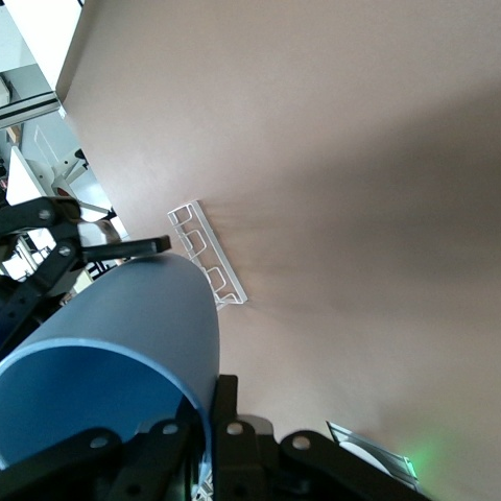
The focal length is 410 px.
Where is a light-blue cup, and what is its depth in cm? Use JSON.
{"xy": [112, 362], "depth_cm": 19.2}
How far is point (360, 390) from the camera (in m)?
0.681
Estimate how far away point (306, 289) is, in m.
0.655
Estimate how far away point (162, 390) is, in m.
0.188
